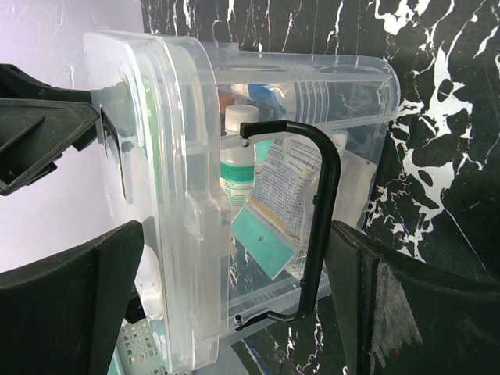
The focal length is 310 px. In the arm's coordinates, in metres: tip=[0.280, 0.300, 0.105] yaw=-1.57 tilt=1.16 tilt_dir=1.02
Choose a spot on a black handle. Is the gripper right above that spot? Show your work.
Black handle: pixel (320, 226)
Going straight down, the gripper lands at: (358, 194)
Offset right in the picture ≈ 0.035 m, ignoring height (the point only appears left of the landing spot because of the viewpoint)
Offset up in the picture ≈ 0.010 m, ignoring height (the point only appears below the landing spot because of the viewpoint)
Picture right, in the arm's axes = (cos(yaw), sin(yaw)) = (cos(-1.57), sin(-1.57)) = (0.001, -1.000)
Picture up, in the arm's axes = (-sin(yaw), cos(yaw)) = (1.000, 0.001)
Move = offset right · picture right + offset up · picture up = 0.035 · (0.001, -1.000) + 0.010 · (1.000, 0.001) = (0.010, -0.035) m
Goal = tip + move = (0.280, 0.300) + (0.010, -0.035) = (0.290, 0.265) m
Length of the move = √(0.010² + (-0.035)²) = 0.036 m
Lined up (within 0.02 m)? 0.036 ≥ 0.02, so no
